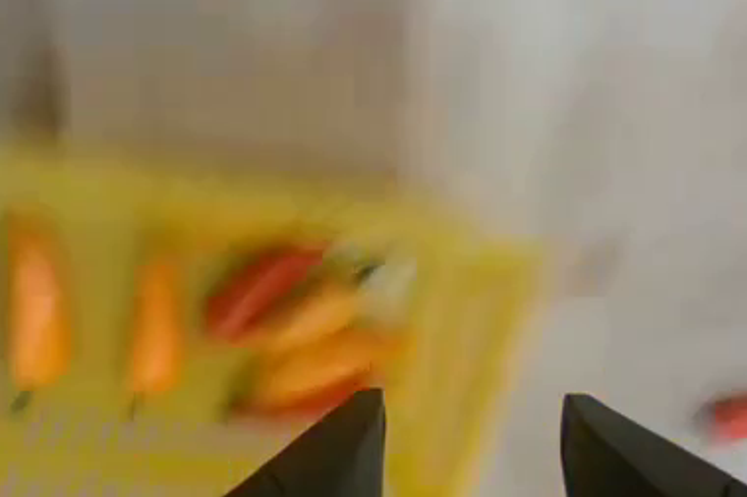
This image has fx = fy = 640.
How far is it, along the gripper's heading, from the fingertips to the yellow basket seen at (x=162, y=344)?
80 mm

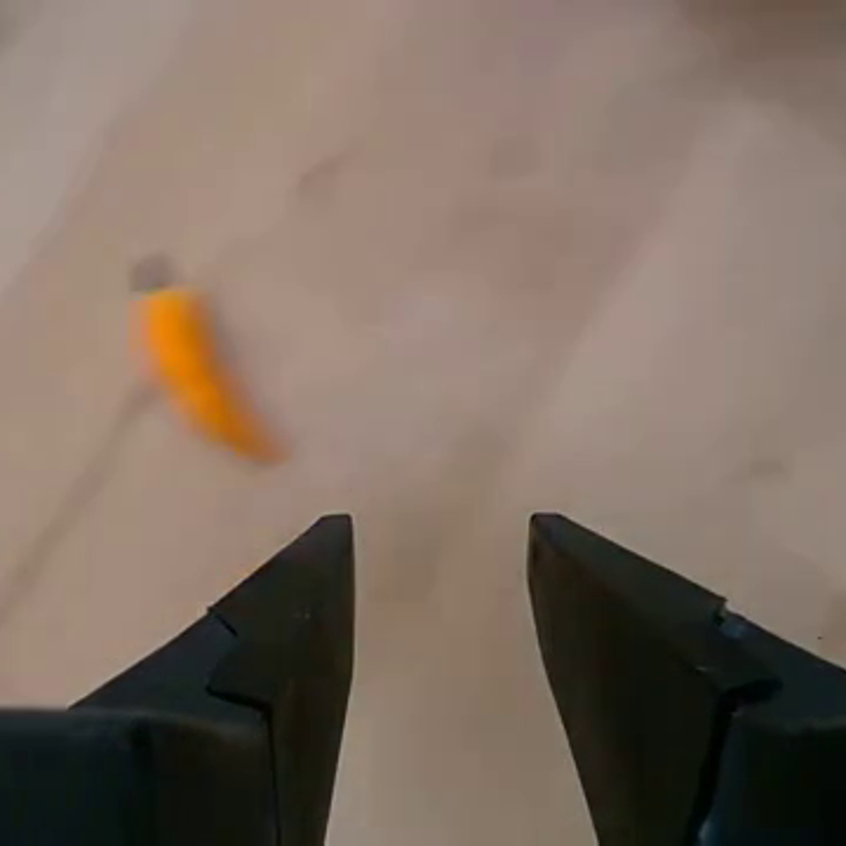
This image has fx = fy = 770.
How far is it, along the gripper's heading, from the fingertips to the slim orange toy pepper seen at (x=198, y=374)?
94 mm

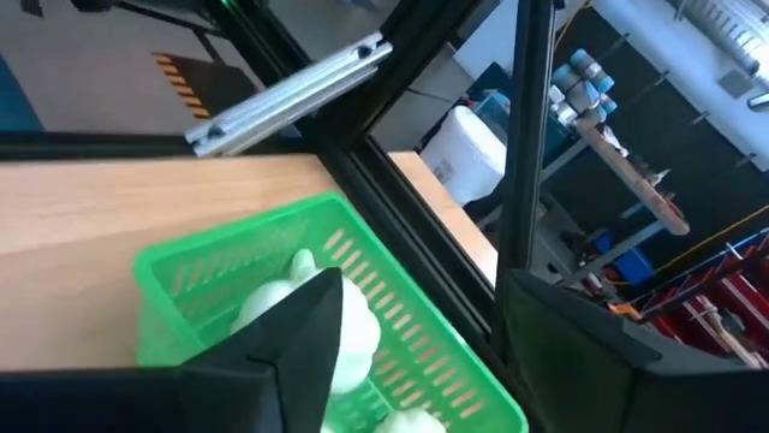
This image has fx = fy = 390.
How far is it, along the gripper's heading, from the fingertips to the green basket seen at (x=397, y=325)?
75 mm

